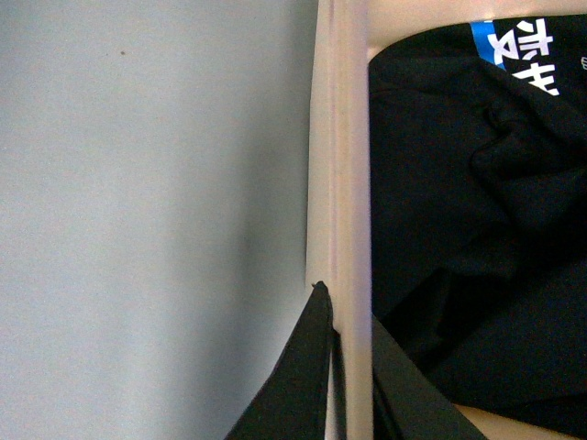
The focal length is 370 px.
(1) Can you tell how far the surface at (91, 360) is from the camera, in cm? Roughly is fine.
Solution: 27 cm or so.
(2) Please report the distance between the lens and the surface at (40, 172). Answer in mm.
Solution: Roughly 275 mm from the viewpoint.
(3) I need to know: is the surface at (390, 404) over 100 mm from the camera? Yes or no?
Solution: no
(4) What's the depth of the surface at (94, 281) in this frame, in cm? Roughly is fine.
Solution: 27 cm, roughly.
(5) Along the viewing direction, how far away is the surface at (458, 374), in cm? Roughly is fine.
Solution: 19 cm, roughly.
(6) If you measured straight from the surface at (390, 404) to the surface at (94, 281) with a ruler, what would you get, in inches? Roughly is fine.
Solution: Roughly 10 in.
